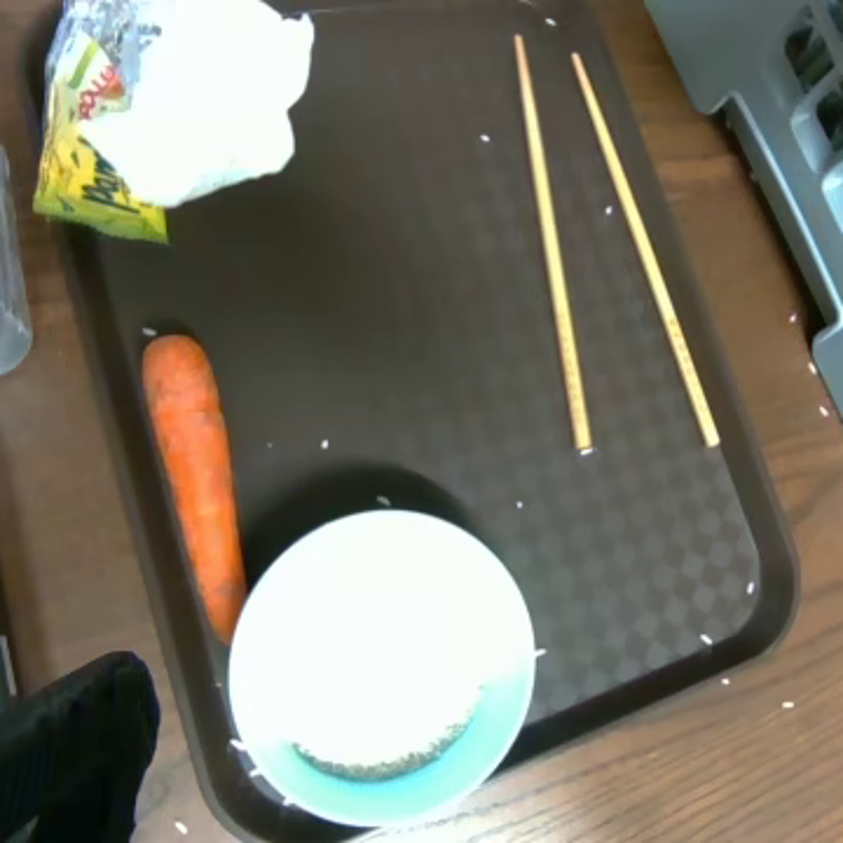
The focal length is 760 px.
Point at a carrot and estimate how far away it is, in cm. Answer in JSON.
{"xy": [176, 366], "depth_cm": 31.9}
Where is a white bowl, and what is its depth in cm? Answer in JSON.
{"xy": [385, 600], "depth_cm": 33.1}
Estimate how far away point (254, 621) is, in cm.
28.9
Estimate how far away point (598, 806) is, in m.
0.36
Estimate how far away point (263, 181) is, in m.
0.38
